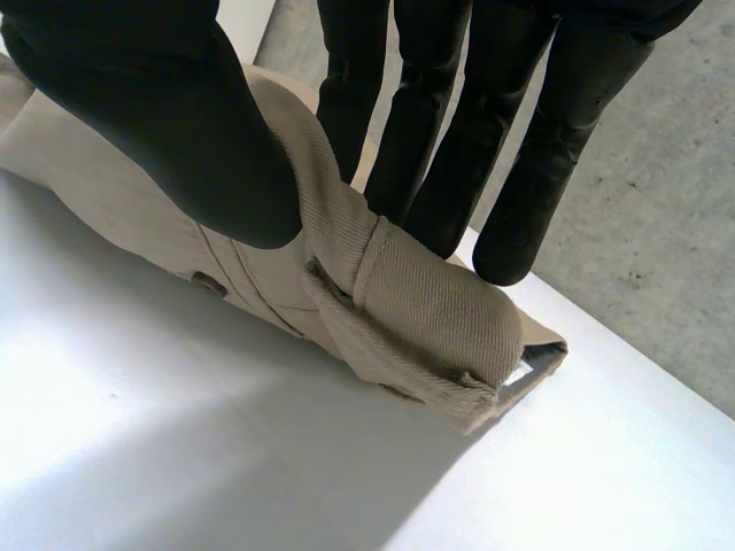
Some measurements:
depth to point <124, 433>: 0.166 meters
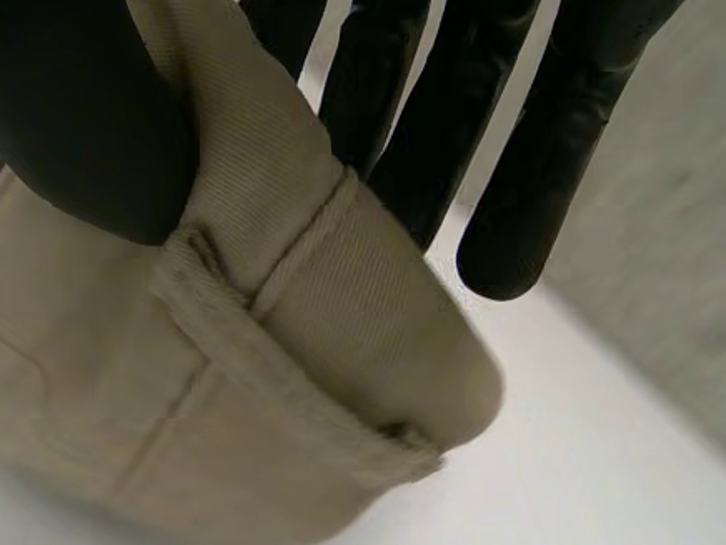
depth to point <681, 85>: 0.583 meters
